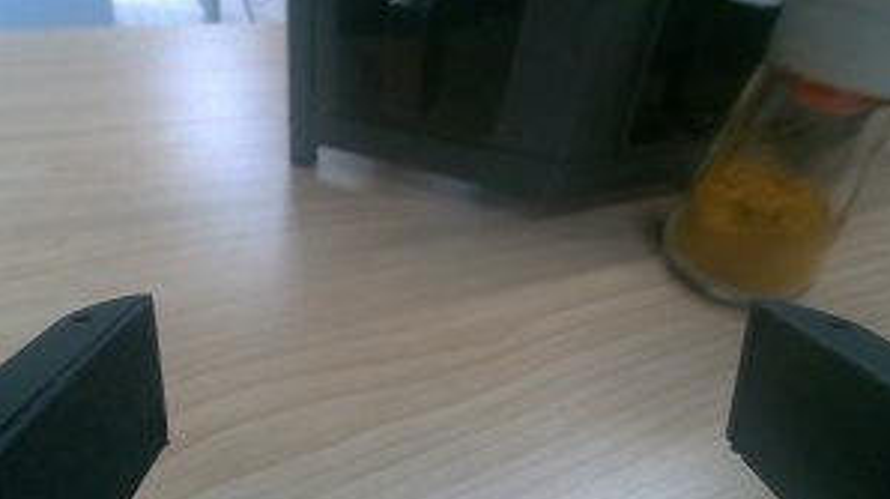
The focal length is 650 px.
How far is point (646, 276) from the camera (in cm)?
30.4
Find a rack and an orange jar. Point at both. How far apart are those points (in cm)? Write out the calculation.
Rack: at (506, 61), depth ≈ 27.3 cm
Orange jar: at (807, 135), depth ≈ 24.4 cm
Difference in the image plane ≈ 11.6 cm
Depth difference = 27.3 − 24.4 = 2.9 cm
Straight-line distance = √(difference in the image plane² + depth difference²) = √(11.6² + 2.9²) = 12.0 cm
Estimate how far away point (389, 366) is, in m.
0.242
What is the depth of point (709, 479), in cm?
21.9
